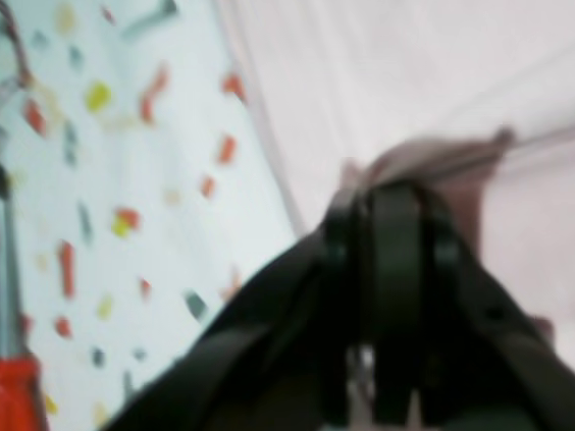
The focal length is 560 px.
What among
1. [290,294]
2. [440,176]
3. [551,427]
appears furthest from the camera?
[440,176]

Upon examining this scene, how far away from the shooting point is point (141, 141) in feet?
0.650

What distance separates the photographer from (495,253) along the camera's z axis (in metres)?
0.124

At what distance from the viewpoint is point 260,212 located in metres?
0.167

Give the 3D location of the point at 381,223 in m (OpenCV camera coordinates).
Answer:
(0.017, 0.001, 0.098)

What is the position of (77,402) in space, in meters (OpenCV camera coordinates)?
(-0.074, 0.068, 0.208)

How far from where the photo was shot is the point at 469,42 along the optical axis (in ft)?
0.433

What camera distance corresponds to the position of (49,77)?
231mm

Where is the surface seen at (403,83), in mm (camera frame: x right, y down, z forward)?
(30, -34, 142)

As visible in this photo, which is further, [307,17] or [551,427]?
[307,17]

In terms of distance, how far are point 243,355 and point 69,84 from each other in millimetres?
176

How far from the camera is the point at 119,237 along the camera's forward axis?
0.201 meters

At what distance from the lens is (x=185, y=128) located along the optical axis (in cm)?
18.7

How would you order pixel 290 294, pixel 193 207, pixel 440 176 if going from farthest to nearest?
pixel 193 207 → pixel 440 176 → pixel 290 294

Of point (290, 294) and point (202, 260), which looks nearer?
point (290, 294)

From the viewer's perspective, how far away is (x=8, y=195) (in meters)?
0.242

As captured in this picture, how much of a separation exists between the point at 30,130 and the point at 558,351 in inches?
8.20

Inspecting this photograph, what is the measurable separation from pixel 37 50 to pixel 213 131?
9.8cm

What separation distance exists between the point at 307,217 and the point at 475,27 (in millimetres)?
65

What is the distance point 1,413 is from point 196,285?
0.300 ft

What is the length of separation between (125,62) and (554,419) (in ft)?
0.604

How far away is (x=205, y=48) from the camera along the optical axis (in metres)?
0.184

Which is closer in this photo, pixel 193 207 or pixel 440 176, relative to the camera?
pixel 440 176
